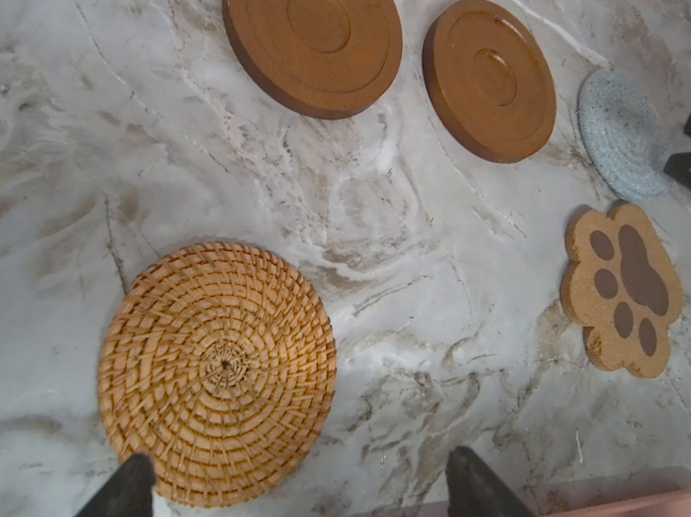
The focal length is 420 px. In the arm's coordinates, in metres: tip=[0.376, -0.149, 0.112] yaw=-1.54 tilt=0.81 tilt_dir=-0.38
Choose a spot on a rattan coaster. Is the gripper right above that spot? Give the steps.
Rattan coaster: pixel (216, 361)
Going straight down, the gripper lands at: (213, 415)
Error right in the picture ≈ 0.000 m
Error up in the picture ≈ 0.021 m
Picture right, in the arm's axes = (cos(yaw), sin(yaw)) = (cos(-1.54), sin(-1.54)) = (0.031, -1.000)
Picture up, in the arm's axes = (-sin(yaw), cos(yaw)) = (1.000, 0.031)
Move = error right × picture right + error up × picture up = 0.000 × (0.031, -1.000) + 0.021 × (1.000, 0.031) = (0.021, 0.001) m
Goal = tip + move = (0.376, -0.149) + (0.021, 0.001) = (0.397, -0.148) m
Distance to move = √(0.021² + 0.001²) = 0.021 m
Lined up (within 0.02 m)? 0.021 ≥ 0.02, so no
